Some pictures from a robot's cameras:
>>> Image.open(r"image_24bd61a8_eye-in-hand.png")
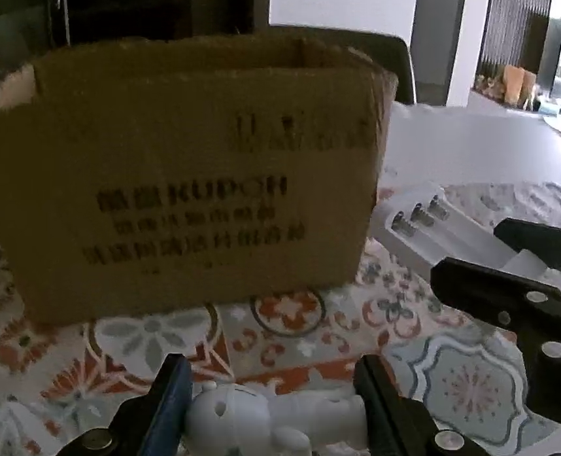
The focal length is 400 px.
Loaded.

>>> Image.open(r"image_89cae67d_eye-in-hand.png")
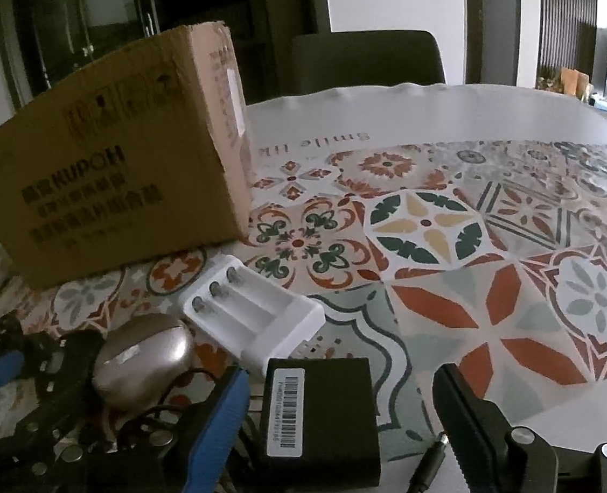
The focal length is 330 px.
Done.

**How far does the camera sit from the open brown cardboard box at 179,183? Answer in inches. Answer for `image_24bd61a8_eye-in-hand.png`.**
8.0

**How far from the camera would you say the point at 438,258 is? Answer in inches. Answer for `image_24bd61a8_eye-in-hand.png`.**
6.3

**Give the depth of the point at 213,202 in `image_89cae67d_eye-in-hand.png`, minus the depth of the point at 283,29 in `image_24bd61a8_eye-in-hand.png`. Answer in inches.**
-22.1

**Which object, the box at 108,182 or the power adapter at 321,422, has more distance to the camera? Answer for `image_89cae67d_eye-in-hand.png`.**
box

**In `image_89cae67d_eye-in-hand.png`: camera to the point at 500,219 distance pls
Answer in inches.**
8.5

